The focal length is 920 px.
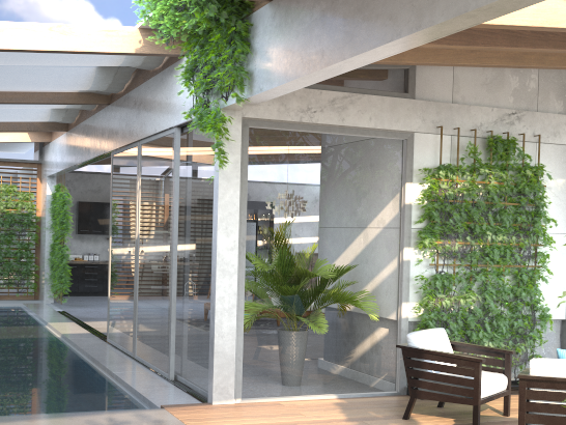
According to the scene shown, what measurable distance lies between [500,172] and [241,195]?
2.75m

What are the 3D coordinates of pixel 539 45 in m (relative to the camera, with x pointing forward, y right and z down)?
(8.10, 2.27, -1.48)

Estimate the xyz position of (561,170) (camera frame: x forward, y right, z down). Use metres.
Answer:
(9.89, 3.03, -0.46)

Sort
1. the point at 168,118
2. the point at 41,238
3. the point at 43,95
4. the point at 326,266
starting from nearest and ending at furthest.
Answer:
the point at 326,266
the point at 168,118
the point at 43,95
the point at 41,238

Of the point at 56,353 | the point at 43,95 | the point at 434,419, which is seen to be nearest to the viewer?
the point at 434,419

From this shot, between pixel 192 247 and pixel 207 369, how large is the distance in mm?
1353

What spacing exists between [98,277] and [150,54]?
1373 centimetres

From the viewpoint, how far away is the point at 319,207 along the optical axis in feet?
29.1

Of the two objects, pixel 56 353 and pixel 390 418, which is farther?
pixel 56 353

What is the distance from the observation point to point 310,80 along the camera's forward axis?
676 centimetres

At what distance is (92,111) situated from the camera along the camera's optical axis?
49.4 feet

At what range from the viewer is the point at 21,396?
914 centimetres

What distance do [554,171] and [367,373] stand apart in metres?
3.05

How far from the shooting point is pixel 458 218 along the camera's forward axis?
907 centimetres

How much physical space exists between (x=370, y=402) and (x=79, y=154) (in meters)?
9.04

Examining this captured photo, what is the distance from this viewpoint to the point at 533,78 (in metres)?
9.77

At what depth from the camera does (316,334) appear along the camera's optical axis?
8854 mm

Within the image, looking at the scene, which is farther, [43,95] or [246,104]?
[43,95]

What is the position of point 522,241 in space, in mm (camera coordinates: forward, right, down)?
(9527, 2519, 298)

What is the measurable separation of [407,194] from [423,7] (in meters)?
4.29

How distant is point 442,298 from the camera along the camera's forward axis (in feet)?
29.9

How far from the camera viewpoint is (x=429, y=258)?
9.16 meters

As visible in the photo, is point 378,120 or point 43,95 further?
point 43,95
